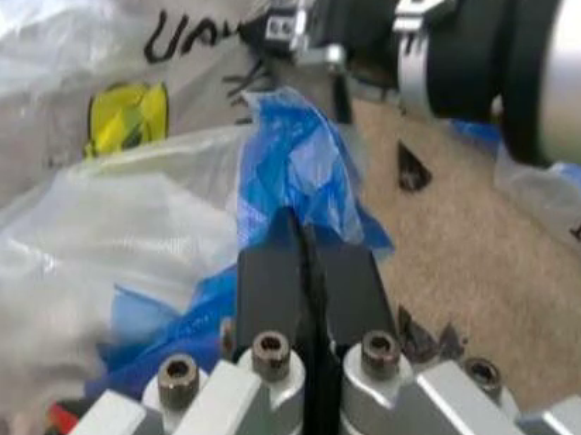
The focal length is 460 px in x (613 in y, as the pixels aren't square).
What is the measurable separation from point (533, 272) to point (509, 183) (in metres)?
0.101

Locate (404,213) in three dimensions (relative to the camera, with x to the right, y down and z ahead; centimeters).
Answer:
(15.6, -0.4, 64.8)

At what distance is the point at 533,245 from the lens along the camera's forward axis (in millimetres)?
636

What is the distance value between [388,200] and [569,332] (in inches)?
9.83

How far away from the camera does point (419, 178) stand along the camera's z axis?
67.9 cm

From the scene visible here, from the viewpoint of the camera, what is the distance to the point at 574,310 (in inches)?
23.38

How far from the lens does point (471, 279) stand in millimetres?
607

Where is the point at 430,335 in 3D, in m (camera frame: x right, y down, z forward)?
(0.169, 0.108, 0.565)

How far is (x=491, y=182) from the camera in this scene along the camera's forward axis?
683 mm

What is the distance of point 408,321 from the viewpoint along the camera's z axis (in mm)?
568

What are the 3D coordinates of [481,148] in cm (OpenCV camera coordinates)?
(28.4, -7.7, 70.7)

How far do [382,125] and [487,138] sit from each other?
0.151 meters

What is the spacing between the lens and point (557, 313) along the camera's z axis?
591mm

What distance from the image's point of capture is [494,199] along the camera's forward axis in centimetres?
66.9

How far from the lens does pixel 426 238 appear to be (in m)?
0.632
